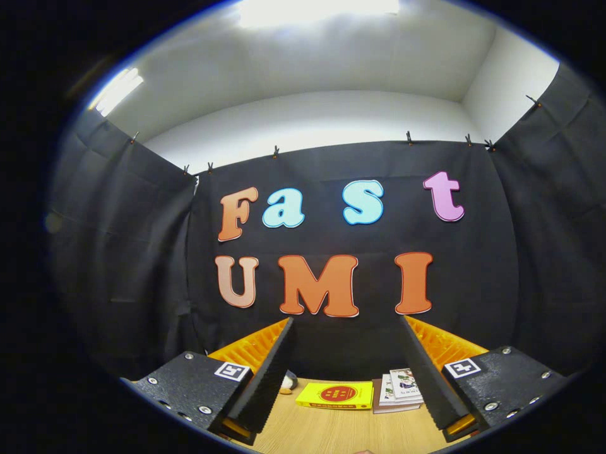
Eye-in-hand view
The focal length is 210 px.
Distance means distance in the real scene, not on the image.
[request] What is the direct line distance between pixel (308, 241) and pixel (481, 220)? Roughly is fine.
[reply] Approx. 854 mm.
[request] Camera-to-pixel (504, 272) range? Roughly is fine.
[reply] Approx. 582 mm.
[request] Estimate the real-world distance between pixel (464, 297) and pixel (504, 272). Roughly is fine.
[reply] Approx. 262 mm.
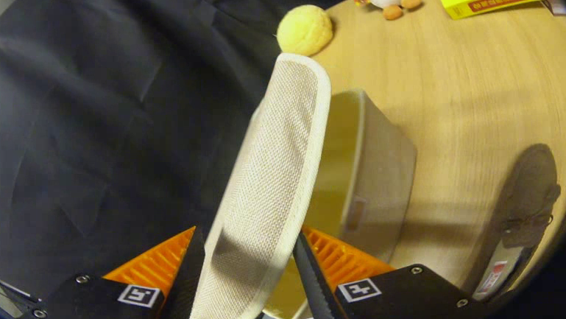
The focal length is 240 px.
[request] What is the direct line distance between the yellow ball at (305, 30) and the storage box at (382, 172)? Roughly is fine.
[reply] Approx. 473 mm.
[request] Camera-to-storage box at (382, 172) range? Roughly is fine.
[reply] Approx. 224 mm.
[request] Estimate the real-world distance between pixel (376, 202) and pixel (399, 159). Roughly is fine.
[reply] Approx. 77 mm.
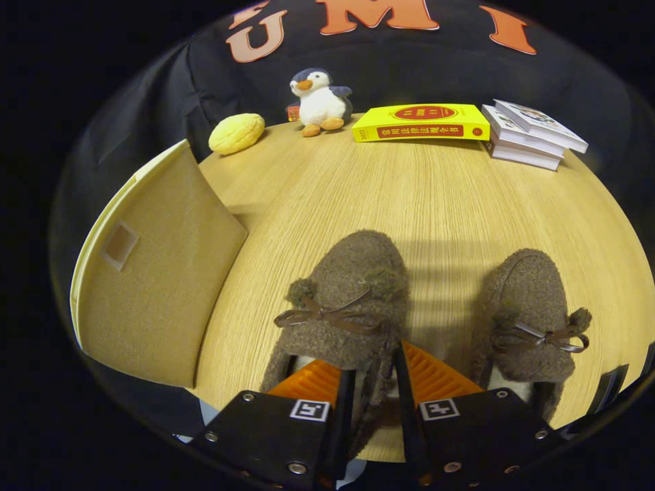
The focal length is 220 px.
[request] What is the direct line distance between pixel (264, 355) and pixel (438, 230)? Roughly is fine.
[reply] Approx. 236 mm.
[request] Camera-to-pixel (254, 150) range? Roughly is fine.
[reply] Approx. 539 mm.
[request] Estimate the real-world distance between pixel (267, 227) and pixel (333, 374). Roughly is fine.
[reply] Approx. 249 mm.
